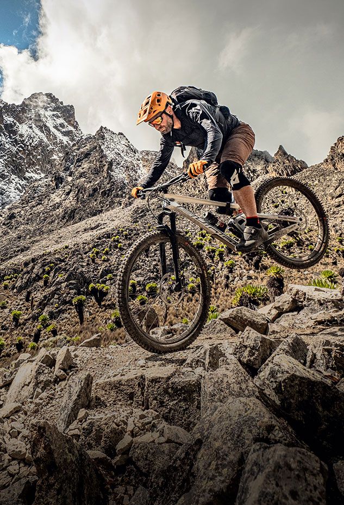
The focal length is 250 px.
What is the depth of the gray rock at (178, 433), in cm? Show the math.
Endpoints: (163, 432), (189, 437)
Physical size ≈ 25.8 cm
Apparent size = √((189 − 163)² + (437 − 432)²) = 26 px
Depth = focal length × physical size ÷ apparent size = 250 × 25.8 ÷ 26 = 248.1 cm
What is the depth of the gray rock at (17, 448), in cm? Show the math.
Endpoints: (15, 438), (15, 459)
Physical size ≈ 21.2 cm
Apparent size = 459 − 438 = 21 px
Depth = focal length × physical size ÷ apparent size = 250 × 21.2 ÷ 21 = 252.4 cm
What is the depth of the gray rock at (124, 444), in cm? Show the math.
Endpoints: (132, 438), (117, 454)
Physical size ≈ 21.2 cm
Apparent size = √((132 − 117)² + (454 − 438)²) = 22 px
Depth = focal length × physical size ÷ apparent size = 250 × 21.2 ÷ 22 = 240.9 cm
